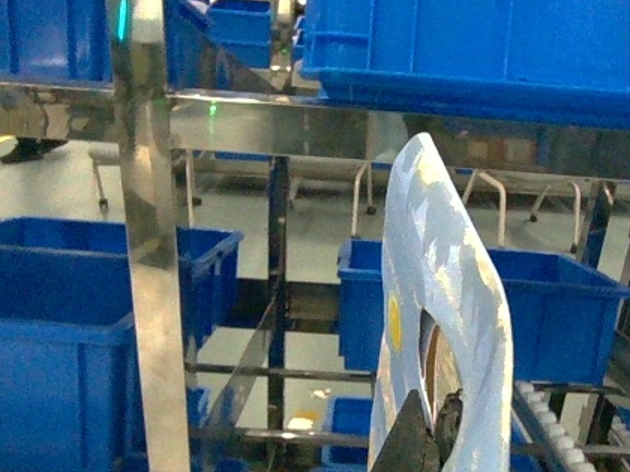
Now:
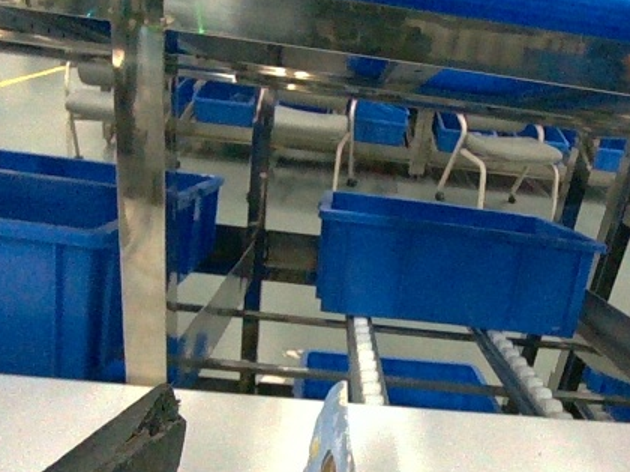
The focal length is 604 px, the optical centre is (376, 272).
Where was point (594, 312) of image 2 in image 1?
[622, 352]
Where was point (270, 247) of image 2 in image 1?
[292, 298]
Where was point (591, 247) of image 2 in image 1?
[617, 293]
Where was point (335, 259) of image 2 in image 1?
[355, 317]
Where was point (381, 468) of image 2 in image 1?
out of view
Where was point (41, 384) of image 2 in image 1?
out of view
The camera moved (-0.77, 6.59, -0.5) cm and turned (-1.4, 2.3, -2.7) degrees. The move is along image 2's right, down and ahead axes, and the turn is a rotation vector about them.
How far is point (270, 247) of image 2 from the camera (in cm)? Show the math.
Match in image 1: (292, 298)
Lens distortion: small
With the camera's turn undone = (292, 298) rotated by (1.4, -2.3, 2.7) degrees = (266, 279)
Shift in y = 279 - 247 = 32 px
Pixels from centre = 279 - 272 = 7 px
Depth = (focal length * move down - pixels from centre * move ahead) / shift = (604 * 6.59 - 7 * (-0.5)) / 32 = (3980.36 - (-3.5)) / 32 = 3983.86 / 32 = 124.5 cm
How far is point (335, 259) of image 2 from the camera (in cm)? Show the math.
Match in image 1: (355, 317)
Lens distortion: small
With the camera's turn undone = (355, 317) rotated by (1.4, -2.3, 2.7) degrees = (329, 301)
Shift in y = 301 - 259 = 42 px
Pixels from centre = 301 - 272 = 29 px
Depth = (focal length * move down - pixels from centre * move ahead) / shift = (604 * 6.59 - 29 * (-0.5)) / 42 = (3980.36 - (-14.5)) / 42 = 3994.86 / 42 = 95.1 cm
